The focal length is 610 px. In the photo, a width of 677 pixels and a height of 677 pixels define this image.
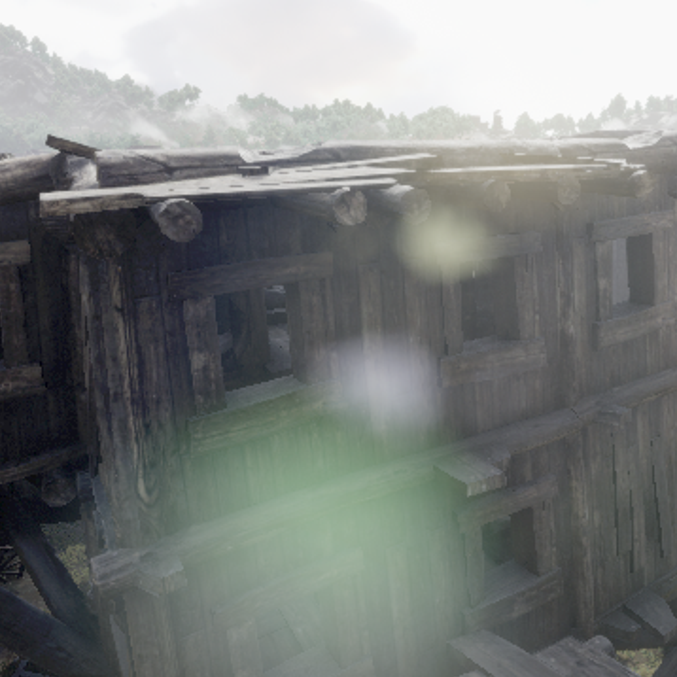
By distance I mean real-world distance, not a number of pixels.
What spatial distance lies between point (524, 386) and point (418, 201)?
3.23 metres

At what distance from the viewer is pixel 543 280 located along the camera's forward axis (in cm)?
627

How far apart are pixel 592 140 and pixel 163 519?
5706mm

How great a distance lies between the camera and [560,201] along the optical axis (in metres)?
4.59

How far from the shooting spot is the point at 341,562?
564cm

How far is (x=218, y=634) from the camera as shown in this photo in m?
5.32

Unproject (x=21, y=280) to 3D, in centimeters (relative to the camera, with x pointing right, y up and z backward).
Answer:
(-310, 61, -648)

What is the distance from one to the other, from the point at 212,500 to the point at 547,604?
426cm

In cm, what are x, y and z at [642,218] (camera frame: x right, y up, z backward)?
(355, 141, -659)

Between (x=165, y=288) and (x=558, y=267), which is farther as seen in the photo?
(x=558, y=267)

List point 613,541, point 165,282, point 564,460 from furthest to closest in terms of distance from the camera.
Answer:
point 613,541, point 564,460, point 165,282

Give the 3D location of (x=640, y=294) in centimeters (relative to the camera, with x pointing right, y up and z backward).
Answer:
(377, 56, -709)

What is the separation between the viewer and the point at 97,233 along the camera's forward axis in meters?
4.50

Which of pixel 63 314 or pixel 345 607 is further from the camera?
pixel 63 314

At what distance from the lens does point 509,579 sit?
6.80 metres

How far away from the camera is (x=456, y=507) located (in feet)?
20.4

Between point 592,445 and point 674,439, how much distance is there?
151 centimetres

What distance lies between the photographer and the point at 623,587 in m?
7.44

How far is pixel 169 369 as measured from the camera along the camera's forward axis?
192 inches

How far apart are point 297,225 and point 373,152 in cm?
96

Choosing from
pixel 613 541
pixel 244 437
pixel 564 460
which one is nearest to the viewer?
pixel 244 437

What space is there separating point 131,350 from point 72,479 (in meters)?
2.64
